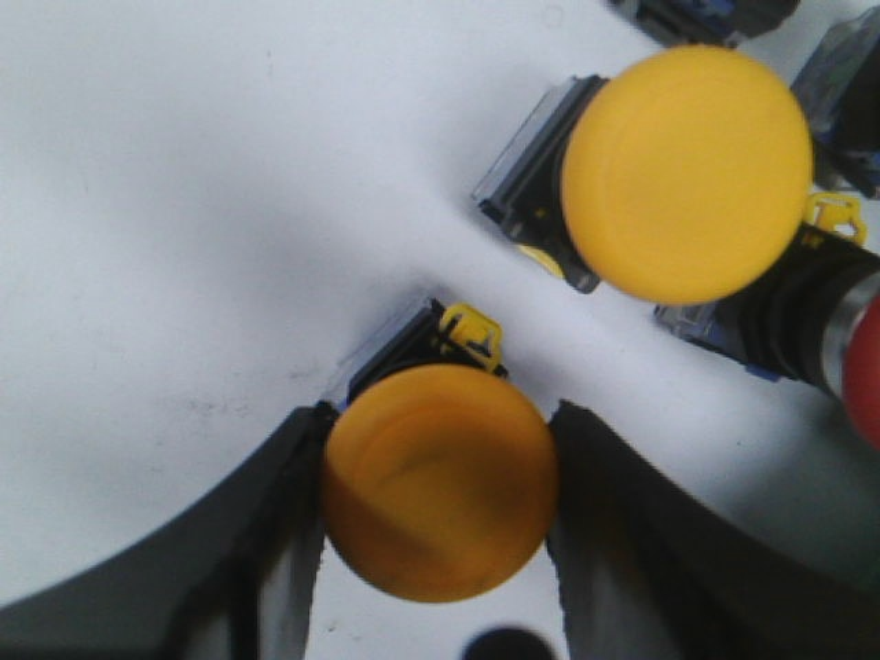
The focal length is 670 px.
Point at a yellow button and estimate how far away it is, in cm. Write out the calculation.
Pixel: (689, 161)
Edge pixels: (650, 300), (722, 49)
Size in pixels = √((722 − 650)² + (300 − 49)²) = 261 px
True size ≈ 3.8 cm
Depth = focal length × true size / size in pixels = 670 × 3.8 / 261 = 9.8 cm
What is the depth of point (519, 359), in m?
0.182
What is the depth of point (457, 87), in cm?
16.6
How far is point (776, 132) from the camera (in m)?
0.100
